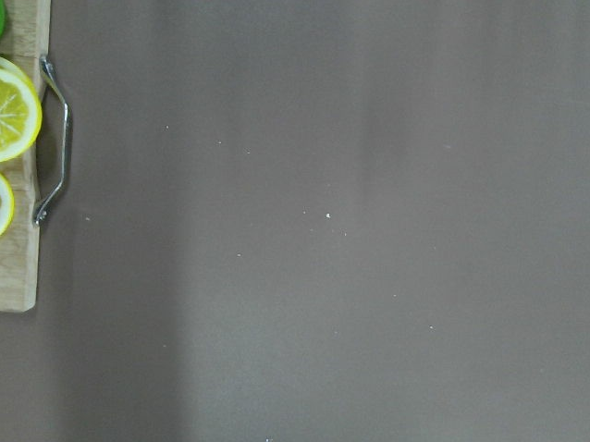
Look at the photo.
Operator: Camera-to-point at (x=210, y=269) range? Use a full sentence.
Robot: From the lens, the point at (x=210, y=269) is about 12.8 inches away.
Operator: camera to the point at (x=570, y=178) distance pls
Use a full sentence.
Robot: Relative to the camera, the point at (x=570, y=178) sits at a depth of 13.6 inches.
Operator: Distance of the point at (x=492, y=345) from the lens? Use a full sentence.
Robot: The camera is separated from the point at (x=492, y=345) by 13.8 inches.
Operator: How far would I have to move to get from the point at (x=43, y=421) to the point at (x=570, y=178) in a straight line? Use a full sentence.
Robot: Measured point to point, the point at (x=43, y=421) and the point at (x=570, y=178) are 17.8 inches apart.
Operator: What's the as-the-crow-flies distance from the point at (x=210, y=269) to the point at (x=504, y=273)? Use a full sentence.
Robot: The point at (x=210, y=269) and the point at (x=504, y=273) are 9.3 inches apart.
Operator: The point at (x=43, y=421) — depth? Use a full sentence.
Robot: From the viewpoint of this photo, the point at (x=43, y=421) is 12.6 inches away.
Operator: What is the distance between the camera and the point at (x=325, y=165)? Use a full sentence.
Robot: The distance between the lens and the point at (x=325, y=165) is 12.9 inches.
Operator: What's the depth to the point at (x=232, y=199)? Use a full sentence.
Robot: The point at (x=232, y=199) lies at roughly 12.7 inches from the camera.
